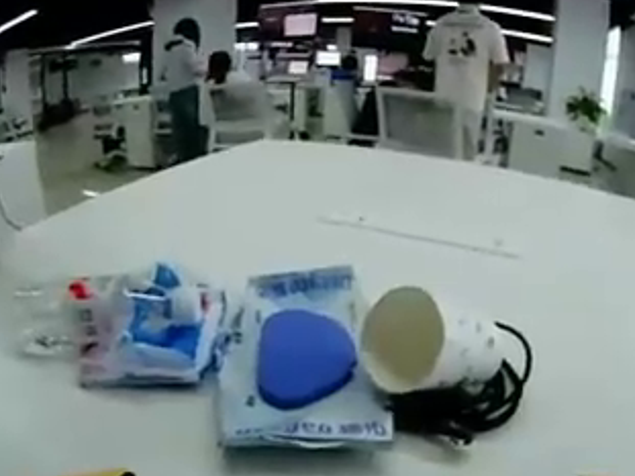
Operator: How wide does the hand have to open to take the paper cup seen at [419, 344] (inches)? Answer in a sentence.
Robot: For the paper cup seen at [419, 344], the width is 2.4 in.
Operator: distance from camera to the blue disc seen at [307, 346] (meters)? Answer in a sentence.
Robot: The blue disc seen at [307, 346] sits 0.327 m from the camera.
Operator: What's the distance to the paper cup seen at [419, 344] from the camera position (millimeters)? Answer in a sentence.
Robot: The paper cup seen at [419, 344] has a depth from the camera of 256 mm.
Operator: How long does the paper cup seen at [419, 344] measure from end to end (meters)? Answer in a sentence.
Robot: End to end, the paper cup seen at [419, 344] spans about 0.092 m.
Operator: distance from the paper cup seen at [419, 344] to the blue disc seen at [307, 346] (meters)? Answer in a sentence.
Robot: The vector from the paper cup seen at [419, 344] to the blue disc seen at [307, 346] has a length of 0.103 m.
